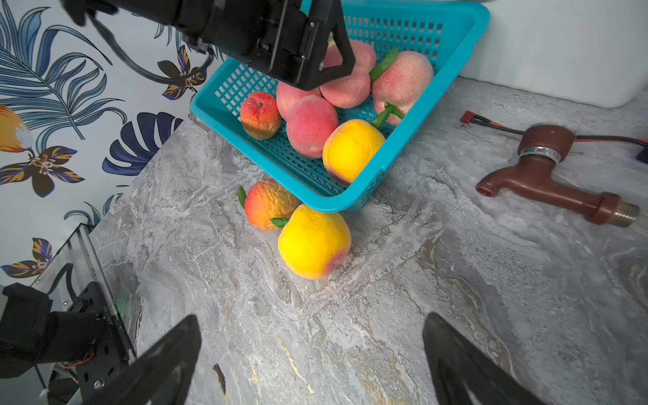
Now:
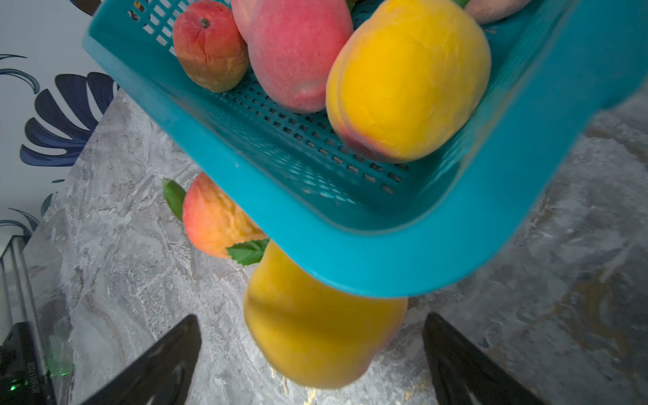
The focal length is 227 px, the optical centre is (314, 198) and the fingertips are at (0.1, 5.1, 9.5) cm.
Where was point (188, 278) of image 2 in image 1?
[232, 248]
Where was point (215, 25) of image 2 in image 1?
[266, 106]
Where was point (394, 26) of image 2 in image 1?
[349, 133]
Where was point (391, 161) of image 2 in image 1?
[347, 184]
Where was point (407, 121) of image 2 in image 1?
[352, 168]
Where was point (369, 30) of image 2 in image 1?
[340, 132]
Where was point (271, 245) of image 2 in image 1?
[297, 209]
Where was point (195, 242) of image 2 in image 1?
[252, 217]
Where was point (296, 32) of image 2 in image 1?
[311, 125]
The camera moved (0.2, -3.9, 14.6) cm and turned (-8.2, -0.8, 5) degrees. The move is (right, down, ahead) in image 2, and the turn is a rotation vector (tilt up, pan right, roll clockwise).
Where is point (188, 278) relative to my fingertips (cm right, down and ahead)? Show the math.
Match in image 1: (232, 248)
Lens distortion: small
With the camera's turn undone = (232, 248) rotated by (8.2, 0.8, -5) degrees = (241, 221)
Disparity in y = 221 - 278 = -57 px
Pixels from centre = 221 - 198 = 23 px
Depth = (focal length · move down - pixels from centre · move ahead) / disparity = (227 · (-3.9) - 23 · 14.6) / (-57) = (-885.3 - 335.8) / (-57) = -1221.1 / (-57) = 21.4 cm
Right of the camera ≈ -11.8 cm
Down from the camera ≈ 7.1 cm
From the fingertips = (right, down, depth) - fingertips = (-11.8, 7.1, 21.4) - (0.1, 5.1, 9.5) = (-11.9, 2.0, 11.9) cm
If I closed now, would that point be between the fingertips? no
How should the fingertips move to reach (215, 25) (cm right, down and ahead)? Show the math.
Match in image 1: (266, 106)
Lens distortion: small
With the camera's turn undone = (266, 106) rotated by (8.2, 0.8, -5) degrees = (256, 71)
Disparity in y = 71 - 25 = 46 px
Pixels from centre = 71 - 198 = -127 px
Depth = (focal length · move down - pixels from centre · move ahead) / disparity = (227 · (-3.9) - (-127) · 14.6) / 46 = (-885.3 - (-1854.2)) / 46 = 968.9 / 46 = 21.1 cm
Right of the camera ≈ -9.1 cm
Down from the camera ≈ -15.0 cm
From the fingertips = (right, down, depth) - fingertips = (-9.1, -15.0, 21.1) - (0.1, 5.1, 9.5) = (-9.2, -20.1, 11.6) cm
If I closed now, would that point be between the fingertips? no
